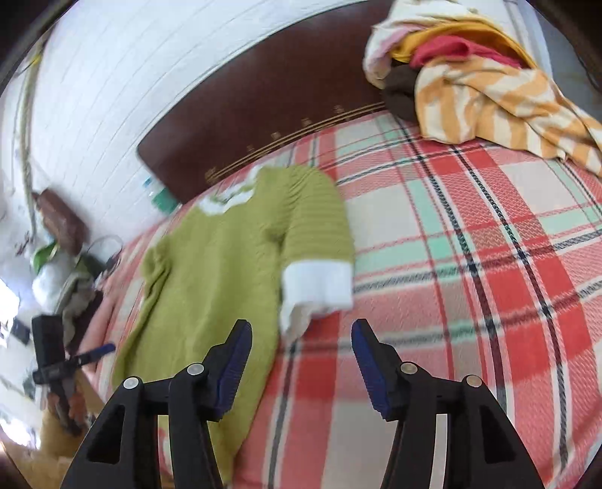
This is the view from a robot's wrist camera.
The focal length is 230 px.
what is distance of pixel 265,161 to the camera
approximately 18.1 in

Distance from camera to pixel 280,168: does it exceed 30 in? Write 1 for yes and 0 for no.
0

Kindly provide the distance between pixel 346,132 and pixel 491,233.
approximately 12.0 in

